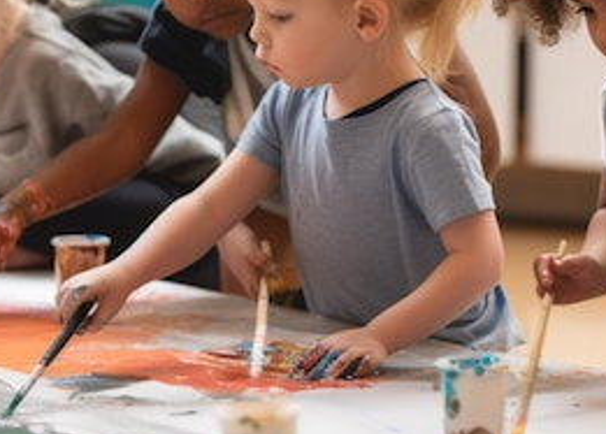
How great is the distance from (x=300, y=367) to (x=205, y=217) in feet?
1.26

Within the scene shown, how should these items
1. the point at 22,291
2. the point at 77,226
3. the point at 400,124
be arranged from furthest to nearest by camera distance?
the point at 77,226 > the point at 22,291 > the point at 400,124

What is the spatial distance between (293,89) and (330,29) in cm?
19

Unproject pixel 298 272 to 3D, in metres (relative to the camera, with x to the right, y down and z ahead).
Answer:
(-0.01, 0.08, 2.72)

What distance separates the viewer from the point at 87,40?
3504 mm

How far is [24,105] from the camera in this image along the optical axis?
10.2 feet

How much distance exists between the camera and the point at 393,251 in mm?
2343

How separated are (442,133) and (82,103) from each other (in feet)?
3.29

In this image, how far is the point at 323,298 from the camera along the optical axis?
245cm

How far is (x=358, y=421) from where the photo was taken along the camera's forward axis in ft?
6.16

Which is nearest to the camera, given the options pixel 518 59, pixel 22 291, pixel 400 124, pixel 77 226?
pixel 400 124

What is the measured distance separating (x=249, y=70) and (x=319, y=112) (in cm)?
54

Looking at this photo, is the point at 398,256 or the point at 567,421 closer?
the point at 567,421

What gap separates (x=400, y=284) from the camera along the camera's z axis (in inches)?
93.1

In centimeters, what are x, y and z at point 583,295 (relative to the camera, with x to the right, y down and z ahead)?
(30, 8, 207)

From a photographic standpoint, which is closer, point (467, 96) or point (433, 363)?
point (433, 363)

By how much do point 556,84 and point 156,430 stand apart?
3113 mm

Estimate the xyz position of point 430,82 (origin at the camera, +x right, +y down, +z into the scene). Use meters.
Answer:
(0.15, -0.16, 2.31)

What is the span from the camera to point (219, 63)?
9.45ft

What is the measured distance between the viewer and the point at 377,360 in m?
2.09

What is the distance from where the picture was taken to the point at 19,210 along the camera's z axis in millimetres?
2724

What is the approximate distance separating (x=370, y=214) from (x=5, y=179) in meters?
1.05
